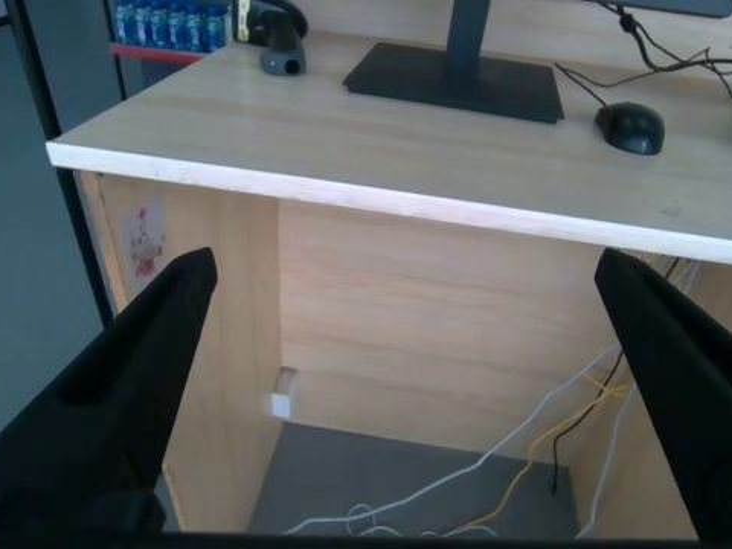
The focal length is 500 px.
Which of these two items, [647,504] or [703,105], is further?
[647,504]

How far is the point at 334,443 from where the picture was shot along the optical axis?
1279mm

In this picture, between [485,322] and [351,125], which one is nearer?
[351,125]

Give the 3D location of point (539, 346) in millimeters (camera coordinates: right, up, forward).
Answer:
(367, -154, 1049)

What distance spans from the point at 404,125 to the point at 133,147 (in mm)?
232

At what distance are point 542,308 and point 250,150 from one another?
762 millimetres

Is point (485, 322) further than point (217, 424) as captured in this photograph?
Yes

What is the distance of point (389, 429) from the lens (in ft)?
4.237

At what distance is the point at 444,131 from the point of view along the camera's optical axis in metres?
0.466

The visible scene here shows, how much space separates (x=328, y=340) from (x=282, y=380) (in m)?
0.162

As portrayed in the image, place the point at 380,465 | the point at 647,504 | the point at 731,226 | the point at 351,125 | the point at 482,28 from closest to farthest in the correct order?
the point at 731,226, the point at 351,125, the point at 482,28, the point at 647,504, the point at 380,465

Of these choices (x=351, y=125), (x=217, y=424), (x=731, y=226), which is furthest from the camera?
(x=217, y=424)

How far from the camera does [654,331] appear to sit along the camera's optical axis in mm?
105

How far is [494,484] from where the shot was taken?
47.48 inches

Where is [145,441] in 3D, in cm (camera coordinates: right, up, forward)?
(-4.0, -3.0, 9.1)

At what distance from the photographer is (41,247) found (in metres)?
1.837

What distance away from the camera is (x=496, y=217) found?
0.351 m

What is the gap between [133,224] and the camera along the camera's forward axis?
0.471 meters

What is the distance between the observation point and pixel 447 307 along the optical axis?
40.32 inches

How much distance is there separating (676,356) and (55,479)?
0.108 m

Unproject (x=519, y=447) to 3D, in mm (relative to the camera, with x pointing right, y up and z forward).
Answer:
(384, -433, 1235)

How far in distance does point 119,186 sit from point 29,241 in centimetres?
174.5

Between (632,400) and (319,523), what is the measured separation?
729 mm
